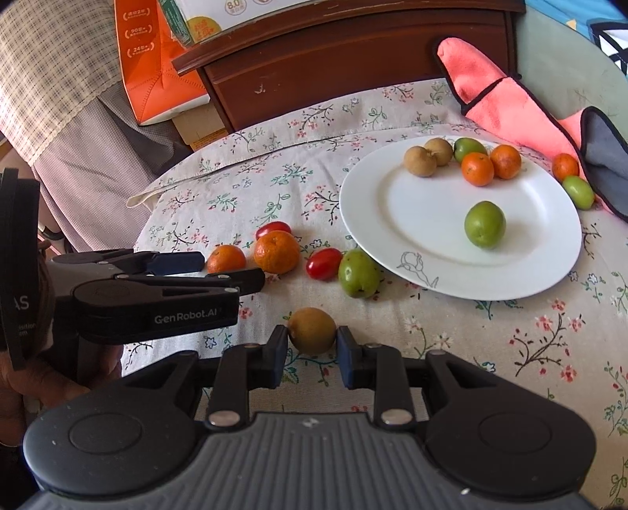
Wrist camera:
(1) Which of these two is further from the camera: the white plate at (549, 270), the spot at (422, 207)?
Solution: The spot at (422, 207)
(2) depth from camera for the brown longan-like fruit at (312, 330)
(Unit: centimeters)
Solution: 13.5 centimeters
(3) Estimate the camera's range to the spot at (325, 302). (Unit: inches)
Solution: 7.7 inches
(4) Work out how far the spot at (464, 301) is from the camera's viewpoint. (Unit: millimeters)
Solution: 163 millimeters
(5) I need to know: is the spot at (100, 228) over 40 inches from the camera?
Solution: No
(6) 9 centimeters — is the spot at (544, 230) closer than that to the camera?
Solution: No
